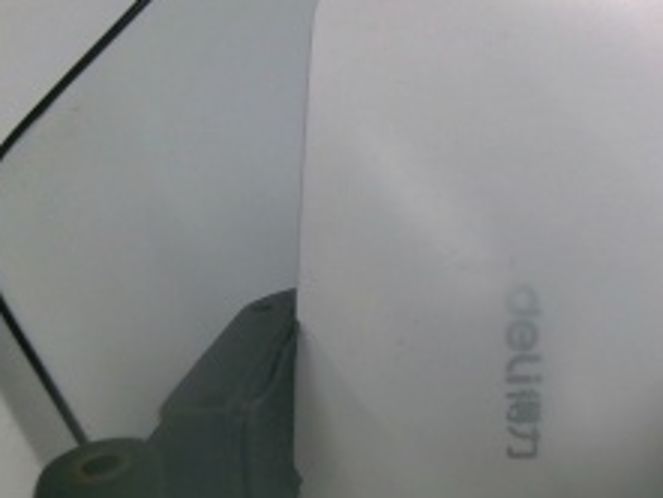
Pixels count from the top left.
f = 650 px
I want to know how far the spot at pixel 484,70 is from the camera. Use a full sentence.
The spot at pixel 484,70 appears at a camera distance of 89 mm.
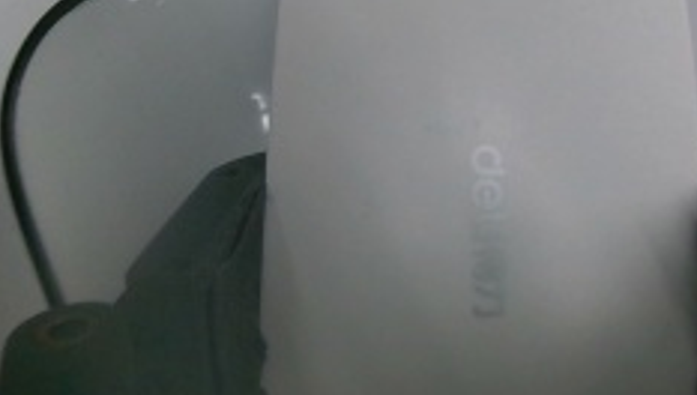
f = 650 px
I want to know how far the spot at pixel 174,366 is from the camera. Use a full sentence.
The spot at pixel 174,366 appears at a camera distance of 69 mm.
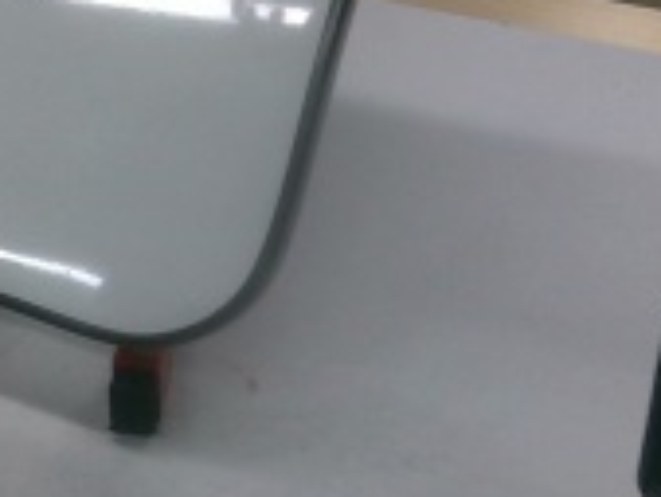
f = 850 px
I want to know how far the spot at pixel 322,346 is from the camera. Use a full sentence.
The spot at pixel 322,346 appears at a camera distance of 220 mm.
